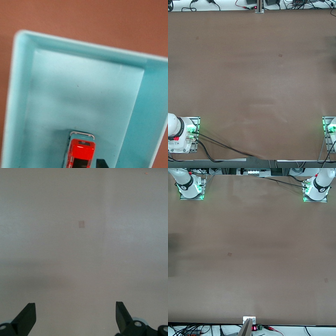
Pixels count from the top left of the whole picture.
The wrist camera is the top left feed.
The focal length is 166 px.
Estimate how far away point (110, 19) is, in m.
0.306
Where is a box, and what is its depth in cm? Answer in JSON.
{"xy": [21, 106], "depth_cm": 31.3}
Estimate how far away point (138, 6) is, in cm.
30.0
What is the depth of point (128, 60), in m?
0.273
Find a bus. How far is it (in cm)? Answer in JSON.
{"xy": [79, 166], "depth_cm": 31.5}
